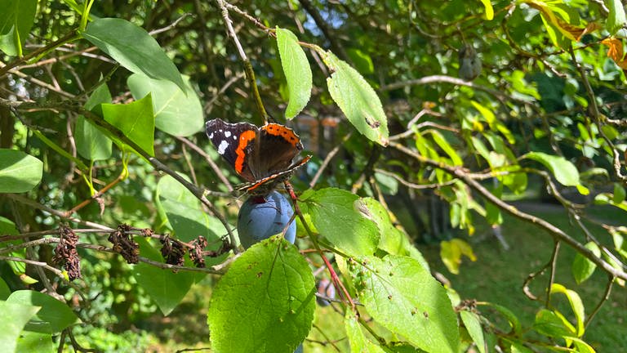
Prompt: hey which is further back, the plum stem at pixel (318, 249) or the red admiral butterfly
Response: The red admiral butterfly.

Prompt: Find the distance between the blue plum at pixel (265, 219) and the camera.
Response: 347 millimetres.

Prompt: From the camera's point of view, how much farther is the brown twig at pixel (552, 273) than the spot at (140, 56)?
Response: 207 millimetres.

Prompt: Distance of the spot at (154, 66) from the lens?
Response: 307 millimetres.

